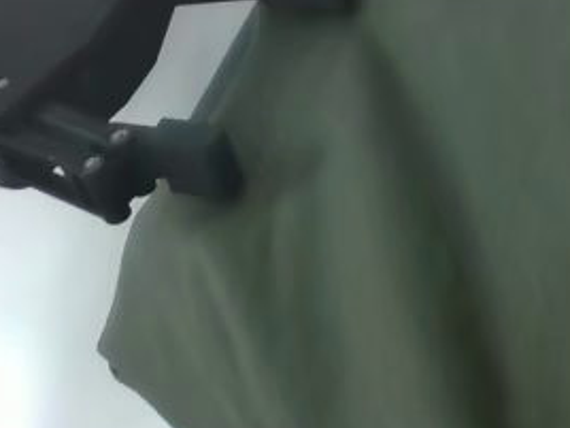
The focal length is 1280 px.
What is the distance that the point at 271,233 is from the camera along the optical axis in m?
0.33

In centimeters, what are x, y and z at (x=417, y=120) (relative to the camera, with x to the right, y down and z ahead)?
(3.4, -2.4, 32.8)

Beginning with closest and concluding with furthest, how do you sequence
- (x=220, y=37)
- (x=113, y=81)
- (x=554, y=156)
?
(x=554, y=156) → (x=113, y=81) → (x=220, y=37)

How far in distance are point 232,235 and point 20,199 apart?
0.25 metres

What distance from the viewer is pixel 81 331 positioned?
48.6cm

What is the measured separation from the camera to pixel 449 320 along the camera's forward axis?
0.938 ft

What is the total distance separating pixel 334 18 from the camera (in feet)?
1.22

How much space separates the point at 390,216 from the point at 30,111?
11.4 cm

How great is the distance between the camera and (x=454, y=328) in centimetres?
28.5

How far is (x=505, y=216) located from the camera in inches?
11.65

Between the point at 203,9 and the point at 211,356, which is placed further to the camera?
the point at 203,9

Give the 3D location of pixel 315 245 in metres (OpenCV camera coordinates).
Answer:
(0.008, 0.008, 0.320)

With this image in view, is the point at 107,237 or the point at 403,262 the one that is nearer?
the point at 403,262

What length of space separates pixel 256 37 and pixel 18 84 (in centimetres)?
7.2

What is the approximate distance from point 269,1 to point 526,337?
0.15 metres

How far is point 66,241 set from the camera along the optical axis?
1.699 ft

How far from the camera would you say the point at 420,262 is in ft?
0.98

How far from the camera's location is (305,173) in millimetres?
336

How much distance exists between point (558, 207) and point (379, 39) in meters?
0.09

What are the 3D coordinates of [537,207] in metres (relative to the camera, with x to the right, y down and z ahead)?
(0.057, -0.001, 0.290)

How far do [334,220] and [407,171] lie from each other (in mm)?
22

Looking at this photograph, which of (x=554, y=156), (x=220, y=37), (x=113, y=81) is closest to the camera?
(x=554, y=156)

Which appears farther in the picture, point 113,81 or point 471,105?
point 113,81
